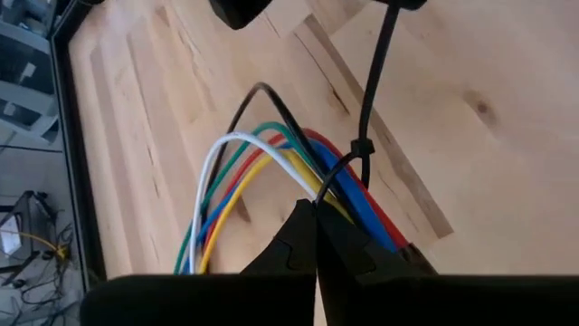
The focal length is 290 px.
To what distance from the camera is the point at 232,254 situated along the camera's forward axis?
0.250 meters

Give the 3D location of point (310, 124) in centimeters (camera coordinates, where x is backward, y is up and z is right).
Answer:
(-22.5, 3.2, 1.4)

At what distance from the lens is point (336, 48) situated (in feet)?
0.724

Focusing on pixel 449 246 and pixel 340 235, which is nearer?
pixel 340 235

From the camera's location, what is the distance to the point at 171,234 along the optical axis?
0.962ft

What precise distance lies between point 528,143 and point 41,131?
5.787 ft

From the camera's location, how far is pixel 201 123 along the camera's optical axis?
290 mm

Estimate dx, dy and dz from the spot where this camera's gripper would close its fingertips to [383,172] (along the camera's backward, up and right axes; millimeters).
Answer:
(-82, 15, 50)

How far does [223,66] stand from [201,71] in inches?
1.22

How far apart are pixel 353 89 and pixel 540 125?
109 millimetres

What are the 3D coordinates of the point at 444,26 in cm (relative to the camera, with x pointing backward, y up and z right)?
(-18.3, 8.8, 9.6)

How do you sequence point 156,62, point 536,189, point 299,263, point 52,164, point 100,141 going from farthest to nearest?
point 52,164
point 100,141
point 156,62
point 536,189
point 299,263

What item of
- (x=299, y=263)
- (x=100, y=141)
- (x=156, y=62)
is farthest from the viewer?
(x=100, y=141)

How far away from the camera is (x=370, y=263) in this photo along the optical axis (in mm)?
62

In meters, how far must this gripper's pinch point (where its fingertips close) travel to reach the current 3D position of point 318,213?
0.016

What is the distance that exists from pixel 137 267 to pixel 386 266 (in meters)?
0.328

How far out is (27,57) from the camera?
1163mm

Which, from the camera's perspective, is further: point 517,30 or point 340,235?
point 517,30

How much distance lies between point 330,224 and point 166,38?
0.341 m

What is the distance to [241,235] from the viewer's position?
24.7cm

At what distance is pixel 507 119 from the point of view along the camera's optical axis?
0.160 metres

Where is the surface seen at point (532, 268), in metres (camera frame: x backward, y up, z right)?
(-0.146, -0.052, 0.121)

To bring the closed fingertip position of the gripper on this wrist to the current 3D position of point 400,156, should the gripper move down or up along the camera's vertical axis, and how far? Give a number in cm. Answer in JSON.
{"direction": "up", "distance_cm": 2.5}

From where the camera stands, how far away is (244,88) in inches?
10.42

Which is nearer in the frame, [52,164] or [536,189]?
[536,189]

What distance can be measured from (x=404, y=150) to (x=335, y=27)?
0.111 meters

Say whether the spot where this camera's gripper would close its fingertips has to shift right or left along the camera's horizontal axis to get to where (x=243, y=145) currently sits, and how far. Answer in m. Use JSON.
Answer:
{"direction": "left", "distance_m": 0.052}
